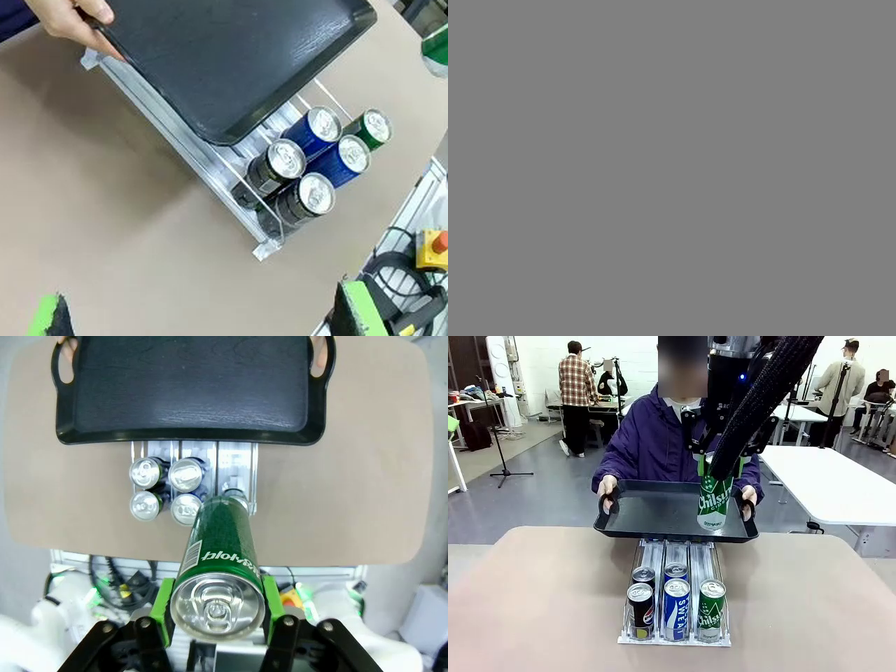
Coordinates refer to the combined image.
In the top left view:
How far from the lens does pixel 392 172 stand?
0.823 m

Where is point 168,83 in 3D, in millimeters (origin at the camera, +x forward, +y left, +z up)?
(499, 57, 89)

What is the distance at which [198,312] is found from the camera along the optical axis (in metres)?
0.588

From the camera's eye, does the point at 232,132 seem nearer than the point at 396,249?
Yes

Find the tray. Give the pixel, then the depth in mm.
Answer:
(222, 0), 575 mm

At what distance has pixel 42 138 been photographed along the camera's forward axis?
1.940 ft

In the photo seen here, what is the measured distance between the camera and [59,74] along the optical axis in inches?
25.08

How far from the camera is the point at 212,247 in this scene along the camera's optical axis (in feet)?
2.070

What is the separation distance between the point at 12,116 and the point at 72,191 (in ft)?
0.426

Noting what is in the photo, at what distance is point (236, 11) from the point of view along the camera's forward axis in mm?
579

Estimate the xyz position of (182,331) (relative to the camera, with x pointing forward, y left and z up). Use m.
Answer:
(0.570, 0.049, -0.201)

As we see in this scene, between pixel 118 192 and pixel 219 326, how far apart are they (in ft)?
0.704

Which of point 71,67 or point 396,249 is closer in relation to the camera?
point 71,67

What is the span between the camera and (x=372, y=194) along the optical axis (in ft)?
2.571

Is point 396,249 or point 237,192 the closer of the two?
point 237,192

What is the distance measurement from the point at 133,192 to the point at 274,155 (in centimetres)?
18.6

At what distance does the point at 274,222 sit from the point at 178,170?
148 millimetres

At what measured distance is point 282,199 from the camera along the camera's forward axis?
1.967 ft
